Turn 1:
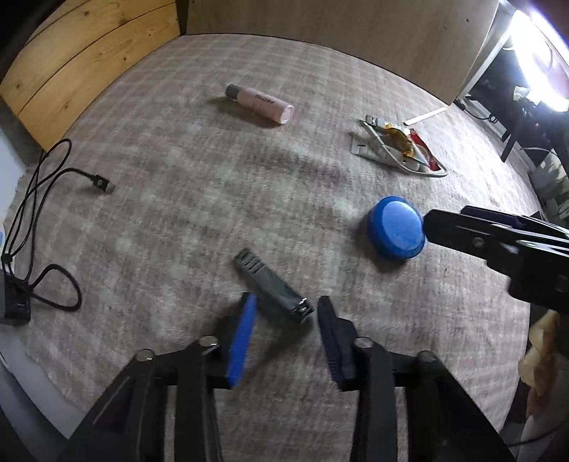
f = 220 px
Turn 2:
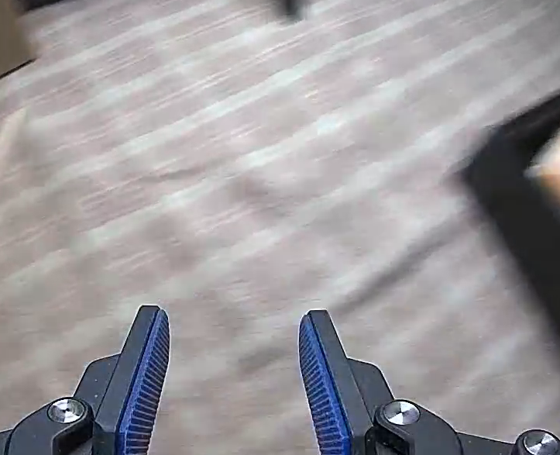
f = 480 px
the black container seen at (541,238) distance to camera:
24.0 cm.
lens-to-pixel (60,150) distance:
25.7 cm.
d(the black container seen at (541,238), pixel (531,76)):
15.7 cm.
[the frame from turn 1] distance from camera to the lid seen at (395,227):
14.8 cm.
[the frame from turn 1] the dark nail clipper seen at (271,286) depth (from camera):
13.8 cm.
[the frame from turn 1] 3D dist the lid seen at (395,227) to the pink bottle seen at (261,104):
16.4 cm.
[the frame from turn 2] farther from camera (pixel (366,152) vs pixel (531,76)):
Pixel (531,76).
